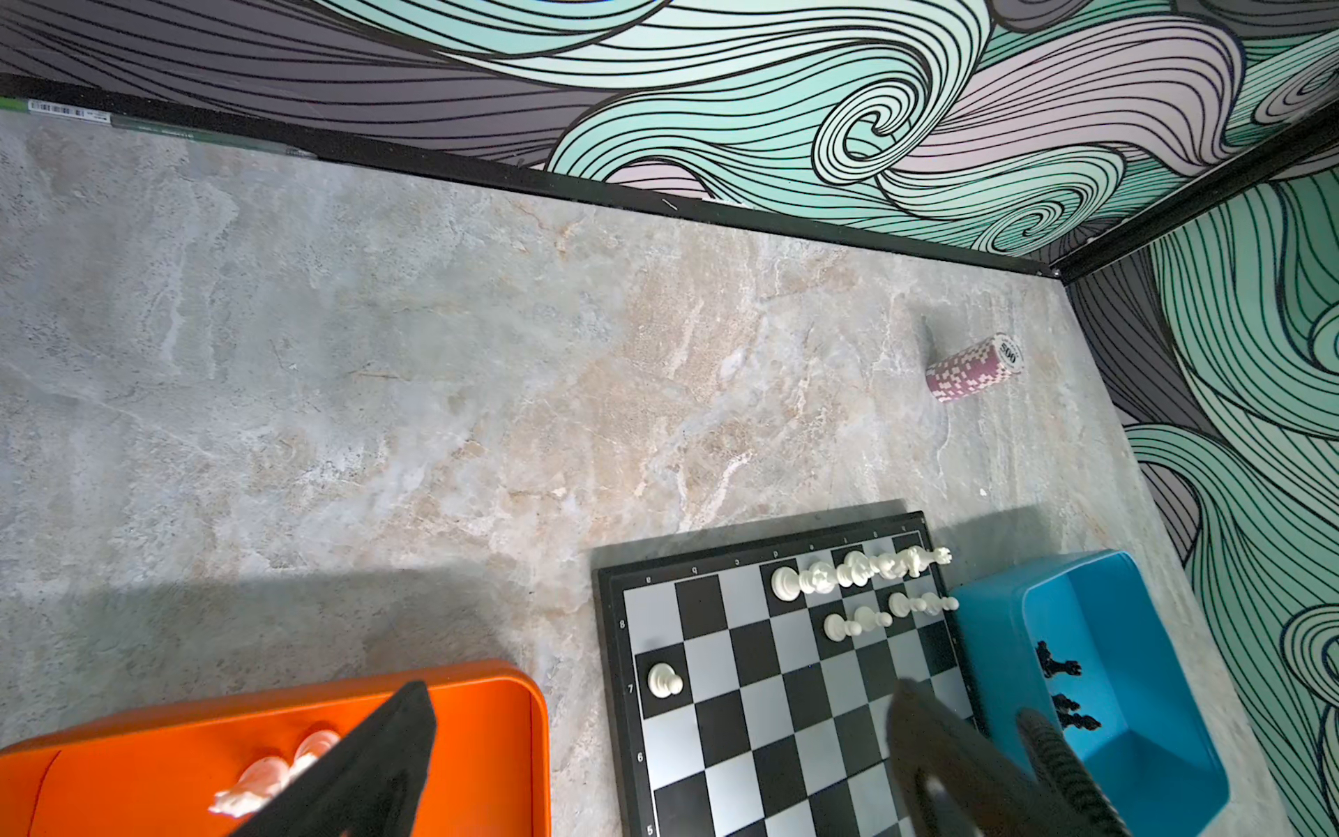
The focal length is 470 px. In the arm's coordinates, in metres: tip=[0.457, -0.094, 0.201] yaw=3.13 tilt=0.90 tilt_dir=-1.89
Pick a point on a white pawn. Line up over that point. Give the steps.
White pawn: at (662, 681)
Where the gripper would land: (528, 655)
Gap right in the image ≈ 0.071 m
Gap up in the image ≈ -0.012 m
Image right, in the arm's axes = (cos(yaw), sin(yaw)) = (cos(3.13), sin(3.13)) = (-1.000, 0.012)
Image up, in the arm's axes = (-sin(yaw), cos(yaw)) = (-0.012, -1.000)
Move = gap right * image right + gap up * image up = 0.071 * (-1.000, 0.012) + (-0.012) * (-0.012, -1.000) = (-0.071, 0.013) m
Goal = tip + move = (0.457, -0.094) + (-0.071, 0.013) = (0.386, -0.081) m
Distance to move = sqrt((-0.071)^2 + 0.013^2) = 0.072 m
Lined up before the move (within 0.02 m)? 0.072 >= 0.02, so no
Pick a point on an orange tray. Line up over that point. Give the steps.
Orange tray: at (127, 774)
Where the gripper would land: (528, 655)
Gap right in the image ≈ -0.156 m
Gap up in the image ≈ -0.038 m
Image right, in the arm's axes = (cos(yaw), sin(yaw)) = (cos(3.13), sin(3.13)) = (-1.000, 0.012)
Image up, in the arm's axes = (-sin(yaw), cos(yaw)) = (-0.012, -1.000)
Move = gap right * image right + gap up * image up = -0.156 * (-1.000, 0.012) + (-0.038) * (-0.012, -1.000) = (0.156, 0.036) m
Goal = tip + move = (0.457, -0.094) + (0.156, 0.036) = (0.613, -0.058) m
Distance to move = sqrt(0.156^2 + 0.036^2) = 0.160 m
Lined up before the move (within 0.02 m)? 0.160 >= 0.02, so no
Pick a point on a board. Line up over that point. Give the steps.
Board: at (755, 754)
Where the gripper would land: (528, 655)
Gap right in the image ≈ 0.134 m
Gap up in the image ≈ -0.051 m
Image right, in the arm's axes = (cos(yaw), sin(yaw)) = (cos(3.13), sin(3.13)) = (-1.000, 0.012)
Image up, in the arm's axes = (-sin(yaw), cos(yaw)) = (-0.012, -1.000)
Move = gap right * image right + gap up * image up = 0.134 * (-1.000, 0.012) + (-0.051) * (-0.012, -1.000) = (-0.133, 0.053) m
Goal = tip + move = (0.457, -0.094) + (-0.133, 0.053) = (0.324, -0.041) m
Distance to move = sqrt((-0.133)^2 + 0.053^2) = 0.143 m
Lined up before the move (within 0.02 m)? 0.143 >= 0.02, so no
